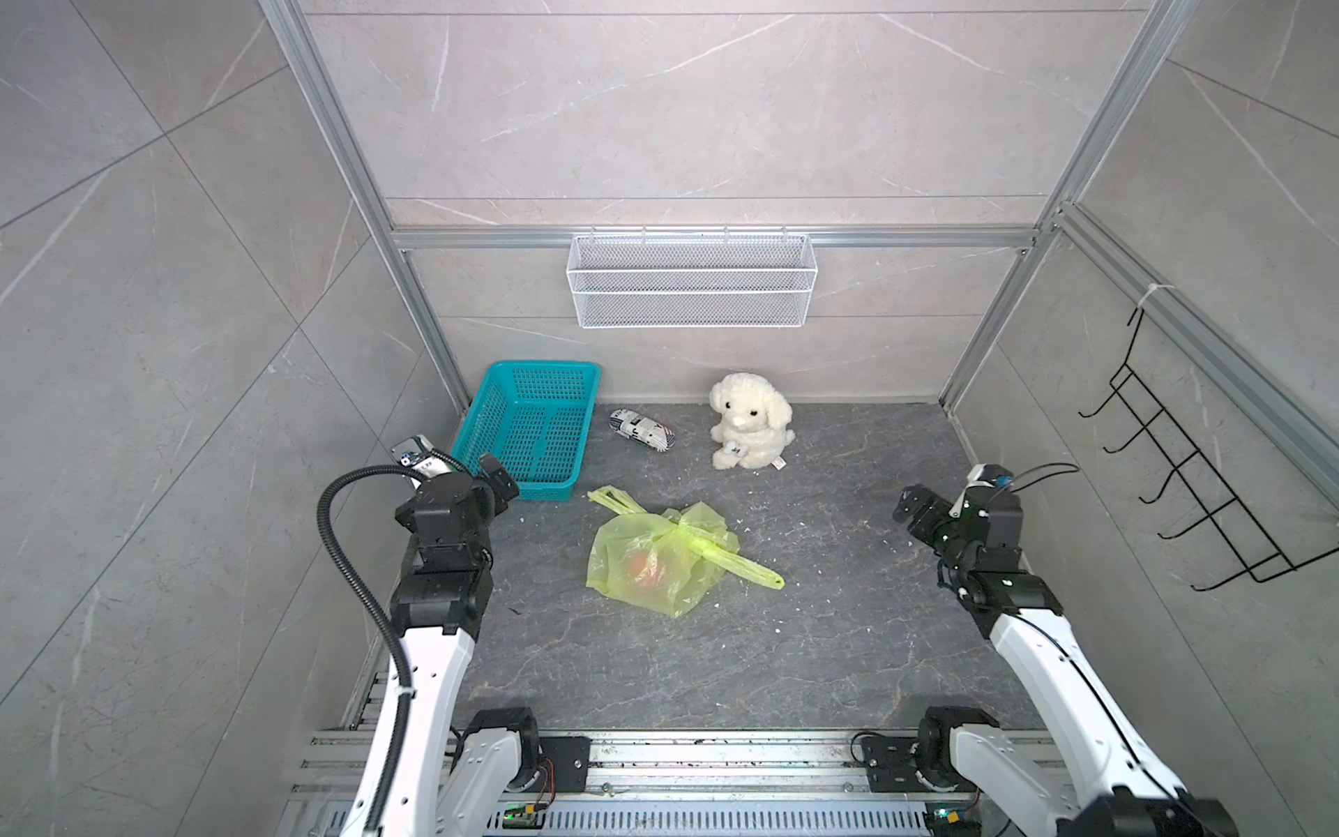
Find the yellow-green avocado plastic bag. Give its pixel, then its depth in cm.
(657, 563), 79.4 cm
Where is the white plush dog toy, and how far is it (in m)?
(754, 420), 0.969 m
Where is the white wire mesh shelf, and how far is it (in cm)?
(611, 287), 90.1 cm
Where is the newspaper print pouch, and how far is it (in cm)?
(646, 431), 112.5 cm
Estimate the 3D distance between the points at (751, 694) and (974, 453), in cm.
79.1
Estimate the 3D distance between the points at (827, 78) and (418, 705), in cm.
94.1
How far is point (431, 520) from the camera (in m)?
0.512
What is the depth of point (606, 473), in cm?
110.0
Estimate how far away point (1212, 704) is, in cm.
65.9
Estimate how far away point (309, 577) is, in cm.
77.2
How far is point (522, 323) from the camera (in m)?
1.097
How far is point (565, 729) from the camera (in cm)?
79.4
